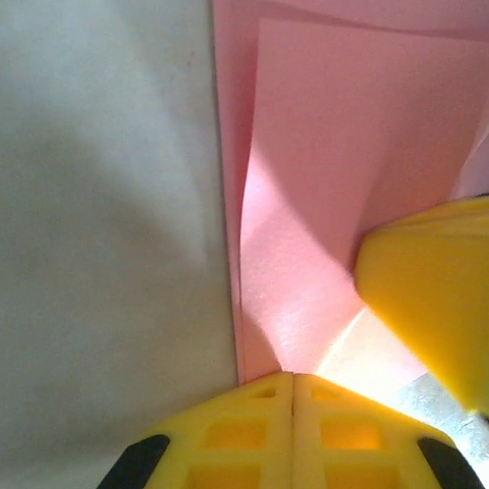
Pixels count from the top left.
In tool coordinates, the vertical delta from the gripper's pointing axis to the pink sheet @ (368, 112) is 6 cm up.
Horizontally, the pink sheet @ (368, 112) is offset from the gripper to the right.
